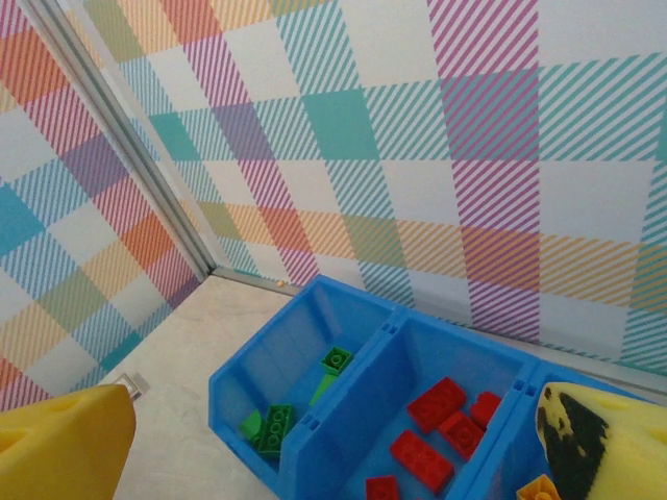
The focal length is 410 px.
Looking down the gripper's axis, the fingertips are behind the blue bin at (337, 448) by 22 centimeters.
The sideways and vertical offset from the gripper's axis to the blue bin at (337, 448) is 1 centimeter right and 30 centimeters down.
